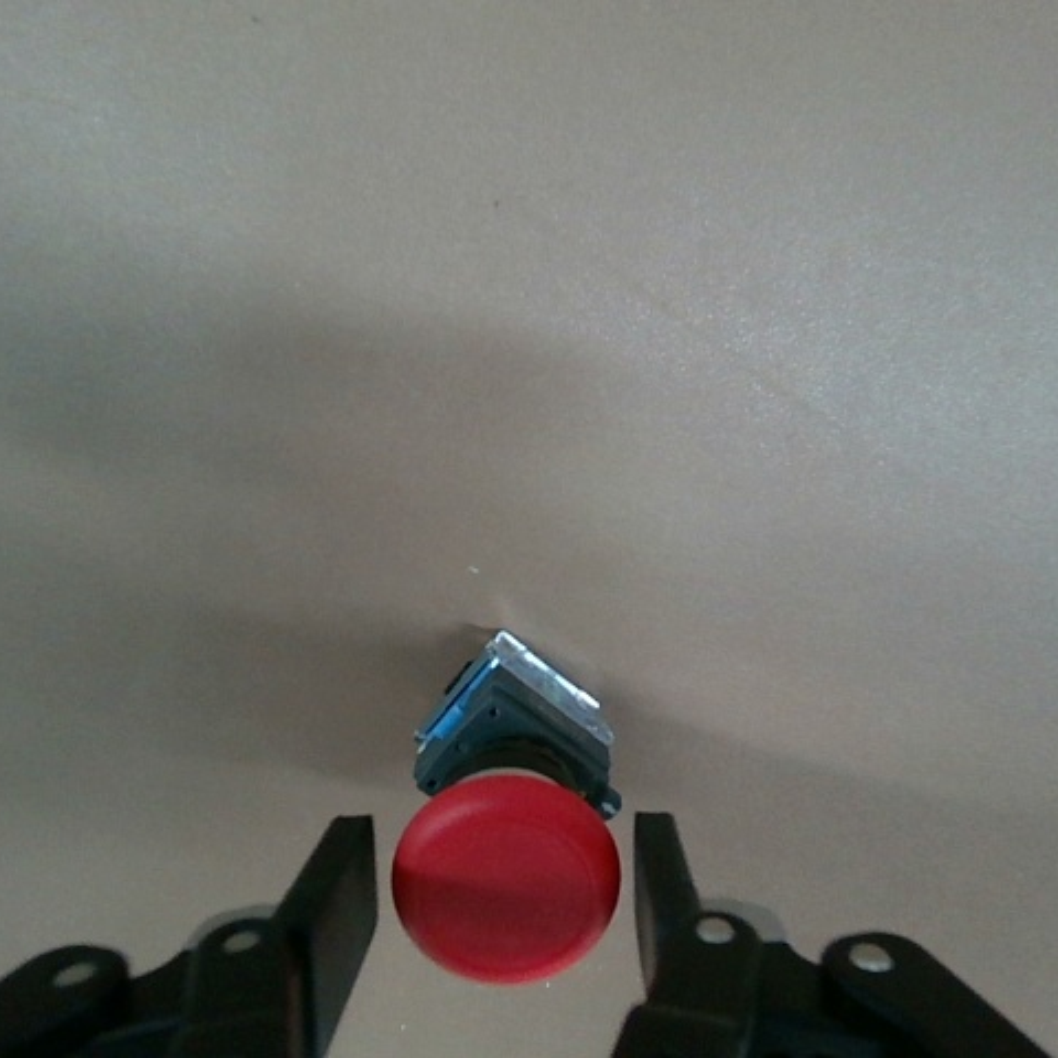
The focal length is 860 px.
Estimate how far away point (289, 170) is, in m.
0.185
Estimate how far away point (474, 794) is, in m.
0.140
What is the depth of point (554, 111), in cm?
18.5
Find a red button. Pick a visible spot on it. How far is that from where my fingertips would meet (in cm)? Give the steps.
Where the fingertips would meet: pixel (504, 861), depth ≈ 16.4 cm
Red button: pixel (503, 865), depth ≈ 13.9 cm
Ahead = object depth − fingertip depth = 13.9 − 16.4 = -2.5 cm
Right of the fingertips ≈ 0.1 cm
Down from the fingertips ≈ -0.9 cm
Straight-line distance = √(ahead² + right² + down²) = √((-2.5)² + 0.1² + (-0.9)²) = 2.7 cm
